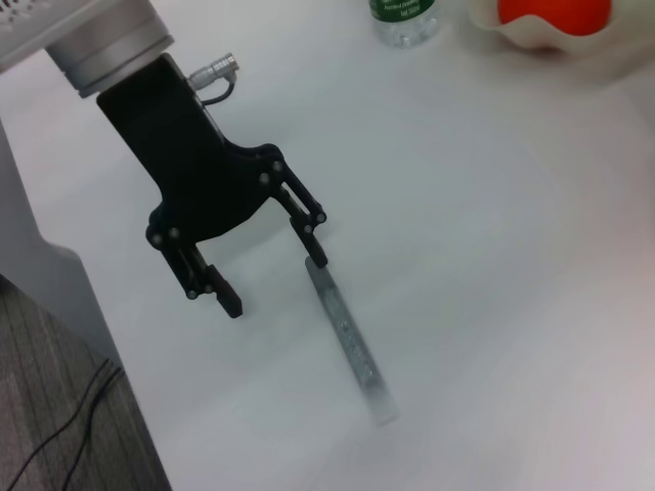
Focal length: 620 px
the point at (343, 351) z-depth: 39.3 cm
range offset the point at (542, 157) behind the point at (304, 418): 6.6 cm
camera depth of the point at (529, 274): 38.7 cm
